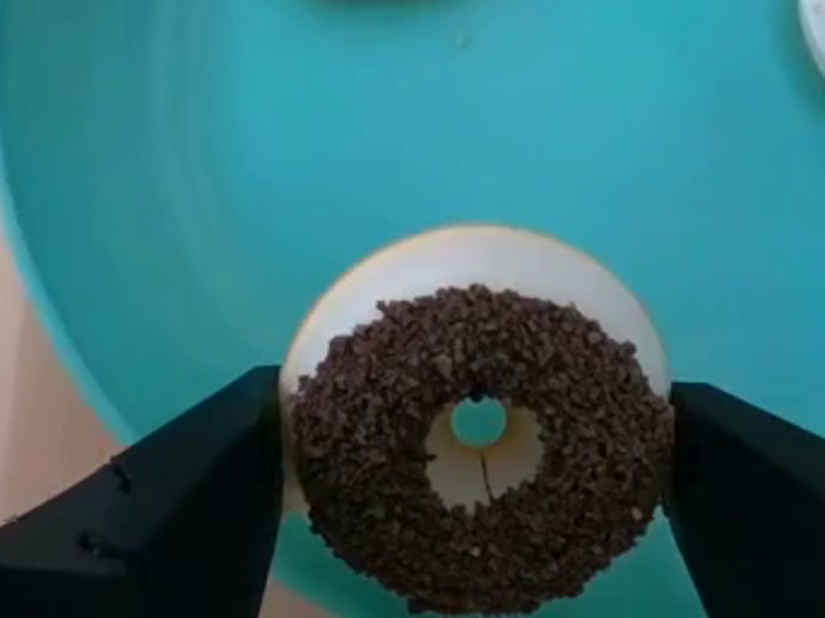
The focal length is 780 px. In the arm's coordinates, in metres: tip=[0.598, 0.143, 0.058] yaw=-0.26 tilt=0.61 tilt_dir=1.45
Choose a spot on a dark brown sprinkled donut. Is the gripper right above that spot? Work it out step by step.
Dark brown sprinkled donut: at (479, 448)
Spot straight below the gripper: (480, 404)
Offset right in the image ≈ 0.001 m
Offset up in the image ≈ -0.006 m
Image right, in the arm's axes = (cos(yaw), sin(yaw)) = (cos(-0.26), sin(-0.26)) = (0.966, -0.257)
Image up, in the arm's axes = (-sin(yaw), cos(yaw)) = (0.257, 0.966)
Move = offset right * image right + offset up * image up = 0.001 * (0.966, -0.257) + (-0.006) * (0.257, 0.966) = (-0.001, -0.006) m
Goal = tip + move = (0.598, 0.143) + (-0.001, -0.006) = (0.597, 0.137) m
Length of the move = sqrt((-0.001)^2 + (-0.006)^2) = 0.006 m
Lined up (within 0.02 m)? 0.006 < 0.02, so yes
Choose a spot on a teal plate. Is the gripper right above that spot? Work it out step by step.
Teal plate: at (135, 143)
Spot straight below the gripper: (480, 404)
Offset right in the image ≈ -0.058 m
Offset up in the image ≈ 0.046 m
Image right, in the arm's axes = (cos(yaw), sin(yaw)) = (cos(-0.26), sin(-0.26)) = (0.966, -0.257)
Image up, in the arm's axes = (-sin(yaw), cos(yaw)) = (0.257, 0.966)
Move = offset right * image right + offset up * image up = -0.058 * (0.966, -0.257) + 0.046 * (0.257, 0.966) = (-0.044, 0.059) m
Goal = tip + move = (0.598, 0.143) + (-0.044, 0.059) = (0.554, 0.202) m
Length of the move = sqrt((-0.044)^2 + 0.059^2) = 0.074 m
Lined up (within 0.02 m)? 0.074 >= 0.02, so no
